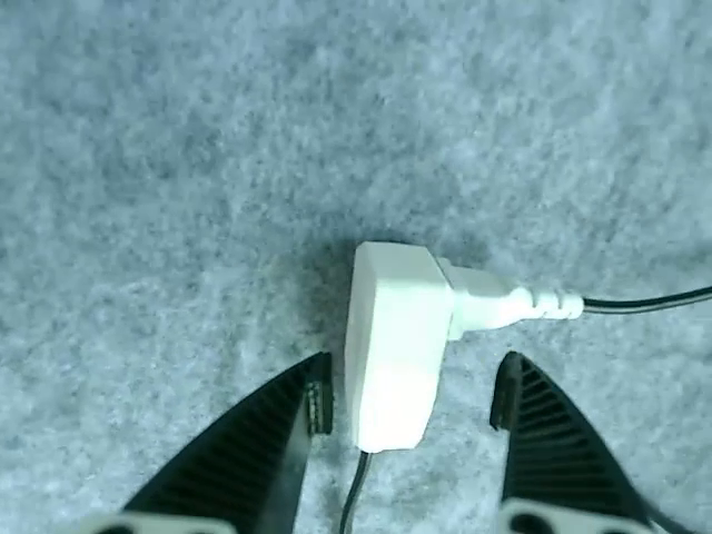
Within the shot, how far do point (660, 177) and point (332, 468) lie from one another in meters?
0.130

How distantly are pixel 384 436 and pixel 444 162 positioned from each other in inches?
2.76

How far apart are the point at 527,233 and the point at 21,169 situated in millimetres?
128

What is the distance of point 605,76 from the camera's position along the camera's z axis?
125mm

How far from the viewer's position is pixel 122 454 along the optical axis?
0.499 ft

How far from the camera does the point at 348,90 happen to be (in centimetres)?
12.0

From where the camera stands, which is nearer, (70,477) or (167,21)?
(167,21)

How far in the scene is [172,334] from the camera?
0.456 ft

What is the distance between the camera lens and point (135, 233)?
0.418ft

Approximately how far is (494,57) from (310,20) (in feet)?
0.145

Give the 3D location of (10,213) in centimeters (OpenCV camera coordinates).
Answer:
(-8.7, -1.3, 12.3)

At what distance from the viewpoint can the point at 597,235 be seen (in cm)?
14.0

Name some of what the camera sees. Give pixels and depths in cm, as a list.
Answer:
- white plug [392, 339]: 10.9 cm
- black lead [645, 304]: 14.5 cm
- thinner lead [354, 490]: 16.3 cm
- grey worktop [168, 134]: 11.9 cm

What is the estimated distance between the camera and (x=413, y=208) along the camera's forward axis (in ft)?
0.435

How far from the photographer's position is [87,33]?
0.362ft

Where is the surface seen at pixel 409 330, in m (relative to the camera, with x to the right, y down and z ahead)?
(0.009, 0.014, 0.108)

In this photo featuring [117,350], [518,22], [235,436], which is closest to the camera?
[235,436]
